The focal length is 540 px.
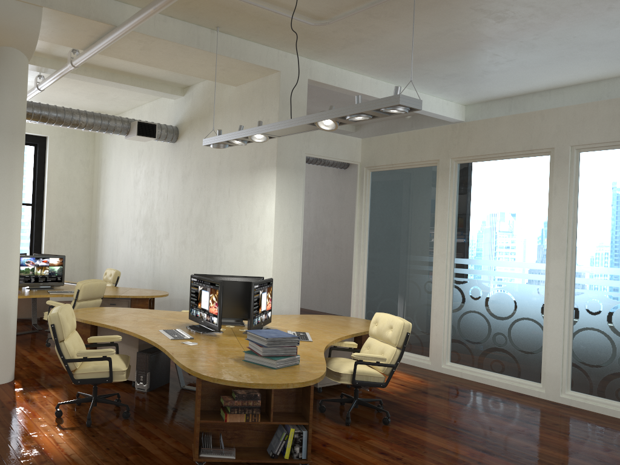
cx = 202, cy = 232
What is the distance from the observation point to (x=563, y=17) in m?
6.21

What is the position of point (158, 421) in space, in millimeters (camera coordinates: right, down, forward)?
(-410, 1747, 4958)

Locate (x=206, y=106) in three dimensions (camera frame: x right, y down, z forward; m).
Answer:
(0.06, -2.18, 9.28)

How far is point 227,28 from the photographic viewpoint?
6.96 m

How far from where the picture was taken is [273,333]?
172 inches

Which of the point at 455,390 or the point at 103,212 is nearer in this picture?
the point at 455,390

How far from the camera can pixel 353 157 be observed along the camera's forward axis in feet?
28.1

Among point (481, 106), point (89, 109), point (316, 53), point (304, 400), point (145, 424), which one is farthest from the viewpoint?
point (89, 109)

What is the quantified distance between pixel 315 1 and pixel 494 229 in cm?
368

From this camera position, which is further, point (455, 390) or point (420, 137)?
point (420, 137)

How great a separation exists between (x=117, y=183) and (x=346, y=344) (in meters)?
7.76

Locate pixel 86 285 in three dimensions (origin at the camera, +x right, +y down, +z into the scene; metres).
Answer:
(-1.66, 0.76, 7.66)

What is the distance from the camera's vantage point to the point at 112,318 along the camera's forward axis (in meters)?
6.18

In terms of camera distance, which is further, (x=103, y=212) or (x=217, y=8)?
(x=103, y=212)

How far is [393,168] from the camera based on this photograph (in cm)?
821

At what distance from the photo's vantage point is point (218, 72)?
25.8 feet

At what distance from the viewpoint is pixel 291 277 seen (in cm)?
788

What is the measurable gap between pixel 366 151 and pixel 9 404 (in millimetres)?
6345

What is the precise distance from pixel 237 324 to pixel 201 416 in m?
2.08

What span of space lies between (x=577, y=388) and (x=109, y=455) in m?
5.30

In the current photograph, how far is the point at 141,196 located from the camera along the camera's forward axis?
11199 millimetres

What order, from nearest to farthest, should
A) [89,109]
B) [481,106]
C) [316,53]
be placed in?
[316,53] < [481,106] < [89,109]

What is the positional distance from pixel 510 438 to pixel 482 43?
4986mm
